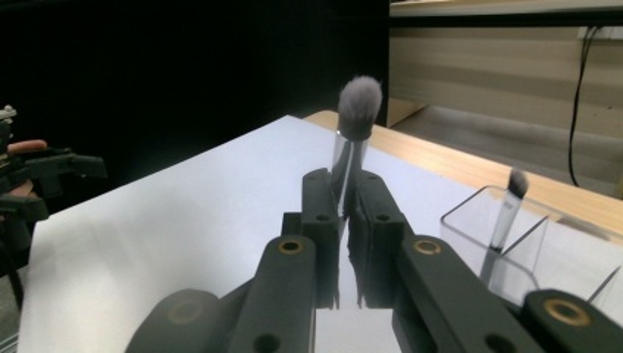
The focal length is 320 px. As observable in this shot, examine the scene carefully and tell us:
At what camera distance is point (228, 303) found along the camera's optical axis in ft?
0.200

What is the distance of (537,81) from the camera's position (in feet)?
4.059

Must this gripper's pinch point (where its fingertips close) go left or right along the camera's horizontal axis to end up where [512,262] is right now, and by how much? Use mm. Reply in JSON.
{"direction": "right", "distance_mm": 108}

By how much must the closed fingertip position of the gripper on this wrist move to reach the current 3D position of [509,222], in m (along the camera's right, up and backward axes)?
(0.101, -0.020, -0.063)

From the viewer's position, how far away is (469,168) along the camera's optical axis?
0.469 metres

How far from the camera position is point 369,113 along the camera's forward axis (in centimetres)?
7.7

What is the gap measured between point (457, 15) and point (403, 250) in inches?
45.67

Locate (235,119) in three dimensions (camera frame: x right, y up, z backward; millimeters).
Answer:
(-269, 200, -1147)

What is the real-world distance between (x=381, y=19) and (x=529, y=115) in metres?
0.730

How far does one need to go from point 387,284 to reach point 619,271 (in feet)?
0.645

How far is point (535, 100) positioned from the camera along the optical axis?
1273mm

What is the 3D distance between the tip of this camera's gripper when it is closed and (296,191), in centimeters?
34.9

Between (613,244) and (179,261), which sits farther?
(179,261)

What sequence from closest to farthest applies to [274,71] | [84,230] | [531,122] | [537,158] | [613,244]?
[613,244] < [84,230] < [274,71] < [531,122] < [537,158]

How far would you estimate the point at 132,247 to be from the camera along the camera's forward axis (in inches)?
16.32

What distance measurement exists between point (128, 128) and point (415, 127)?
1603 mm

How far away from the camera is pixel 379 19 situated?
125.0cm

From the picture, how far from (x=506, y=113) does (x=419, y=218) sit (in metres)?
1.291

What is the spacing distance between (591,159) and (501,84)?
0.519 m

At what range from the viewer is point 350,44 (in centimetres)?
129.0

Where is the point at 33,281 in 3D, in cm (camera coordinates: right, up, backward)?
(-34.6, -13.2, -39.5)

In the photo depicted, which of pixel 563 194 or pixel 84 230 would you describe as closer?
pixel 563 194

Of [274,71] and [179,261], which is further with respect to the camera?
[274,71]

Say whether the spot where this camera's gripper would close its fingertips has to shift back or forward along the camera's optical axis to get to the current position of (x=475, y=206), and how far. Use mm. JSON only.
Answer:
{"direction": "forward", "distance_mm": 122}

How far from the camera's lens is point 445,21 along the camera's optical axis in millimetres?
1046

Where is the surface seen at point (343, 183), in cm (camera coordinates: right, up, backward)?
(0.9, -0.2, -9.1)

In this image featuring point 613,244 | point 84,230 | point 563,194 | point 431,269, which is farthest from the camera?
point 84,230
